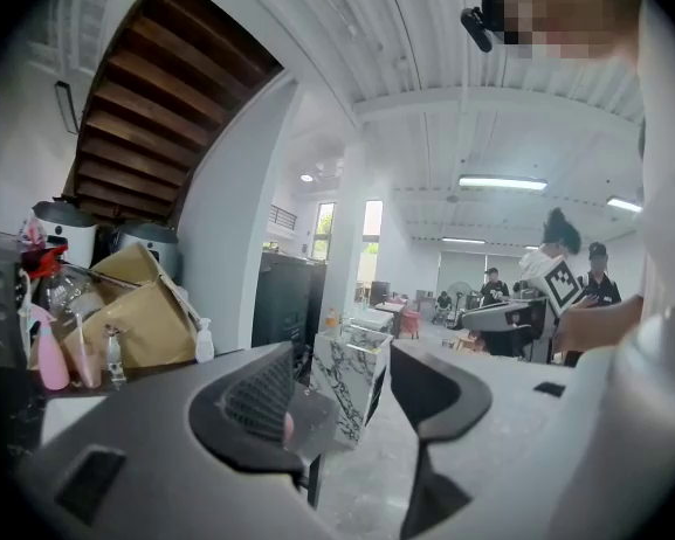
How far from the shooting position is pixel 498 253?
161.43 inches

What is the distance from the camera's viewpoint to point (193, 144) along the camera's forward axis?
3.793ft

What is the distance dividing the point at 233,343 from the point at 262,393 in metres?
1.130

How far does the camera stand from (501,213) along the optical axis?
296.0cm

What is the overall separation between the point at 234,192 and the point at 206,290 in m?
0.762

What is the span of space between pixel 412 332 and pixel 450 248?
9.870 feet

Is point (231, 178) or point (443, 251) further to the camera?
point (443, 251)

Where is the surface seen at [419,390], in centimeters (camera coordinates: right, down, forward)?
(3.5, 5.3, 6.5)

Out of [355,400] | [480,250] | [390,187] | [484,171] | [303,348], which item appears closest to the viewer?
[355,400]

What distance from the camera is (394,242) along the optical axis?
16.609 feet

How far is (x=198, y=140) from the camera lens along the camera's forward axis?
1.124 m

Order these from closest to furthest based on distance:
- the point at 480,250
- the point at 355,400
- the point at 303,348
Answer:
the point at 355,400
the point at 303,348
the point at 480,250

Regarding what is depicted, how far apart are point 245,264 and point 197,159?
4.746 ft

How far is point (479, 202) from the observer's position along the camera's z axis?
2503mm

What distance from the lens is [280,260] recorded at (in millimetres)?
1210

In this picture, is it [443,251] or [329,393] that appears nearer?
[329,393]

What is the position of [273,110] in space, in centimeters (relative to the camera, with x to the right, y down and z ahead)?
(-51.7, -124.2, 103.0)

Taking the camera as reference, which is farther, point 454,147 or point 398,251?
point 398,251

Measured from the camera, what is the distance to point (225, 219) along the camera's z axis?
1115mm

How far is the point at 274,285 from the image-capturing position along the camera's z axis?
1202 mm

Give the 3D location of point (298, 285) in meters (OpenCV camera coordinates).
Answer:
(-0.315, 0.130, 1.420)

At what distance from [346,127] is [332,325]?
6.004ft

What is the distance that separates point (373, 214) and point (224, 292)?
4.731 meters
